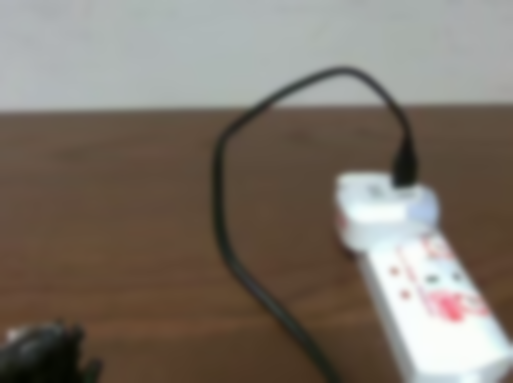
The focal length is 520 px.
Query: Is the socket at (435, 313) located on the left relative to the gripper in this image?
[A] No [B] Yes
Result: [A]
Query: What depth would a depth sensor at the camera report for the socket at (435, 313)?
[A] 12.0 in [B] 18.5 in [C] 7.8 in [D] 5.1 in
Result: [A]
